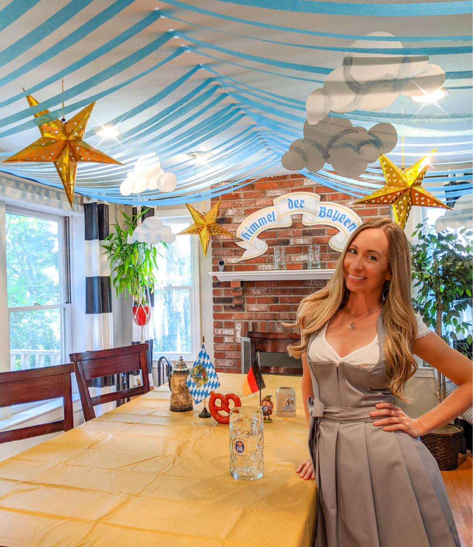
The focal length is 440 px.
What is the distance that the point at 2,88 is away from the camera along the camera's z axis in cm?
221

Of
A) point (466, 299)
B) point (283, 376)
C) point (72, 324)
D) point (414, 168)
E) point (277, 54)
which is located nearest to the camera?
point (277, 54)

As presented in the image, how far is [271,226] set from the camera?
4219mm

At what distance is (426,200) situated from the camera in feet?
7.82

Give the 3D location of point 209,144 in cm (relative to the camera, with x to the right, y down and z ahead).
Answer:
(-20, -94, 317)

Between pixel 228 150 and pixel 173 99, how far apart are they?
2.47ft

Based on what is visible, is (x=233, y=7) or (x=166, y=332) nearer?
(x=233, y=7)

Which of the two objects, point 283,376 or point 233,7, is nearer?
point 233,7

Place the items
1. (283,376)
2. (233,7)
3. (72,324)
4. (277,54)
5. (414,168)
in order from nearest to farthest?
(233,7)
(277,54)
(414,168)
(283,376)
(72,324)

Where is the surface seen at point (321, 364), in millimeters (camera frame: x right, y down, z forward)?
(268, 285, 1371)

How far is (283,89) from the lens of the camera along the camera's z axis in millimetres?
2324

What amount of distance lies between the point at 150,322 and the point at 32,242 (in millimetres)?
1378

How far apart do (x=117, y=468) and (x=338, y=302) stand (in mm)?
903

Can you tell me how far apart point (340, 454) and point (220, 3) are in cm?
154

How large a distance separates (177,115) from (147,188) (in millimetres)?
457

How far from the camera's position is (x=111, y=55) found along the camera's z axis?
1922mm

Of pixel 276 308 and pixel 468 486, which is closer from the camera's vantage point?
pixel 468 486

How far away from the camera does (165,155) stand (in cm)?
286

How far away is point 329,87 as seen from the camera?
1399mm

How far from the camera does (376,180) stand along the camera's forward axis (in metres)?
3.94

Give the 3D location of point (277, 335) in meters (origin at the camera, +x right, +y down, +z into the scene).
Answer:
(0.26, 0.39, 2.79)

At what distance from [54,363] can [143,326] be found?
87 cm

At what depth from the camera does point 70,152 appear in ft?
5.58
